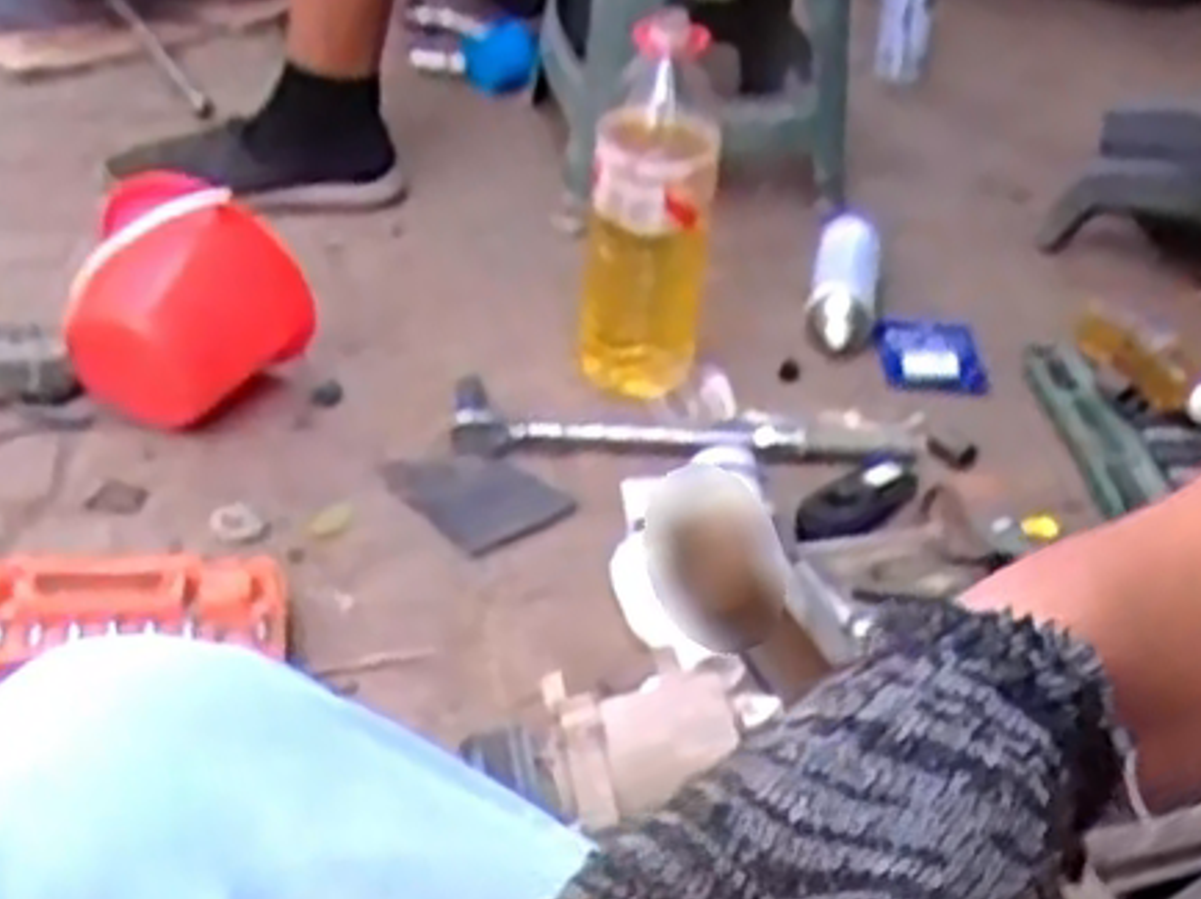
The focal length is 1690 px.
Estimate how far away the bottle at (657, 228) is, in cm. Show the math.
Edges: (674, 8), (627, 399)
Real size across the view ≈ 33.1 cm
Size in the image = √((674 − 627)² + (399 − 8)²) = 394 px
Distance from the camera = focal length × real size ÷ size in the image = 1690 × 33.1 ÷ 394 = 142.0 cm
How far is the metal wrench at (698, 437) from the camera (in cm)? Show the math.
Edges: (452, 419), (923, 434)
Real size across the view ≈ 40.1 cm
Size in the image = √((923 − 452)² + (434 − 419)²) = 471 px
Distance from the camera = focal length × real size ÷ size in the image = 1690 × 40.1 ÷ 471 = 143.9 cm
